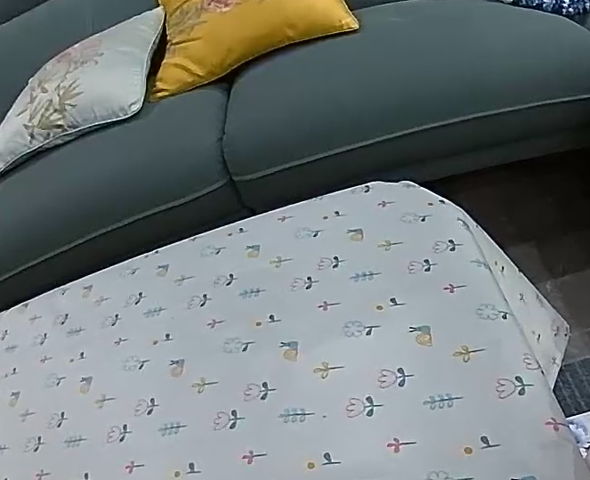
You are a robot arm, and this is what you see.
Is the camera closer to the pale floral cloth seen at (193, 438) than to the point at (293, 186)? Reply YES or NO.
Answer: YES
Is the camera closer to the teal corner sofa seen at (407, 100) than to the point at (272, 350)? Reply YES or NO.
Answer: NO
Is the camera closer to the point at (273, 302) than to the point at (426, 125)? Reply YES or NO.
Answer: YES
